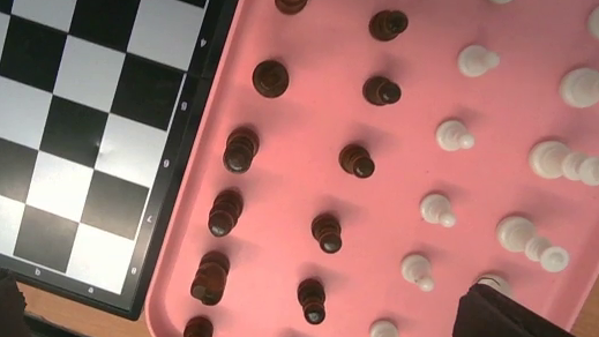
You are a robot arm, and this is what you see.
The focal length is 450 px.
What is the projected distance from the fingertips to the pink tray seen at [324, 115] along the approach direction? Around 15.3 centimetres
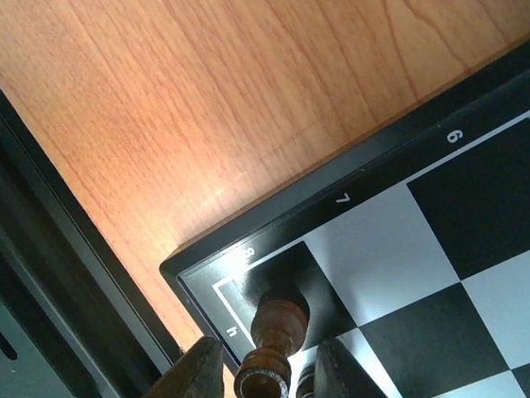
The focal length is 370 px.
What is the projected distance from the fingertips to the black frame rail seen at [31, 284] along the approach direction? Around 5.7 centimetres
